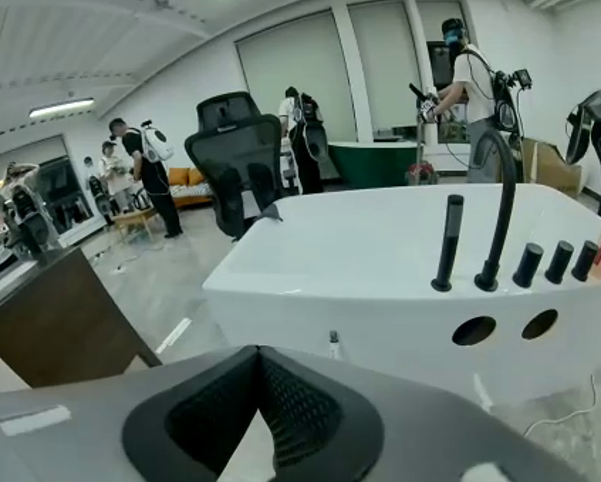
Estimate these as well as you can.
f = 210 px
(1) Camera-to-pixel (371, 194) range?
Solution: Estimated at 0.99m.
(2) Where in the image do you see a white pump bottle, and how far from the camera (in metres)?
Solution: This image doesn't seem to have a white pump bottle in it.
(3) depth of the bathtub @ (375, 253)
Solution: Its depth is about 0.92m.
